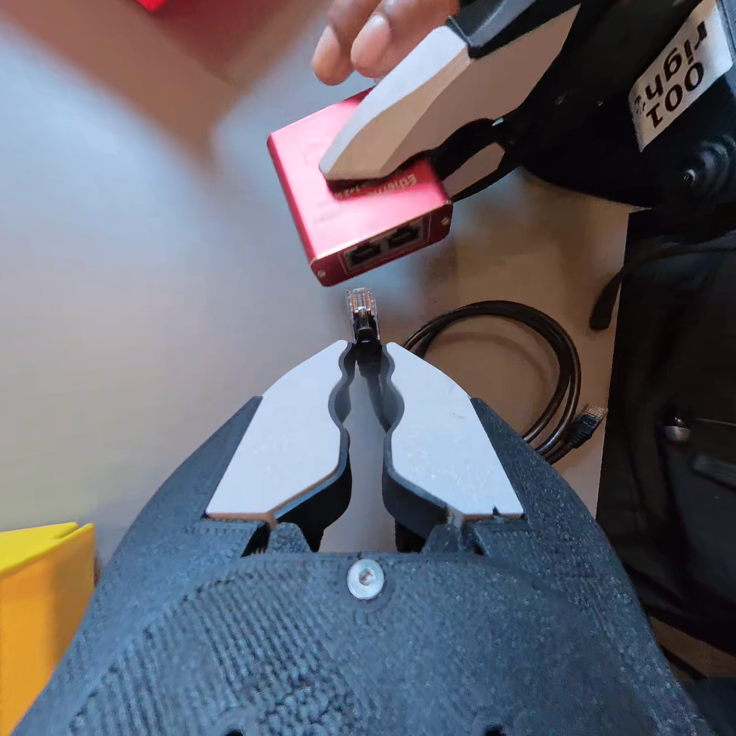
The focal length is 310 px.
### Where along the depth axis is the black bag located at (677, 398), counting from the camera? (in cm)
roughly 21.4 centimetres

### Depth to the red switch located at (372, 235), please. (in cm)
roughly 11.3 centimetres

### Estimate the distance between the camera and the surface at (590, 123). (in cm)
roughly 21.7 centimetres

### Tell me the distance between the camera and the surface at (175, 495). (in cm)
roughly 6.6 centimetres

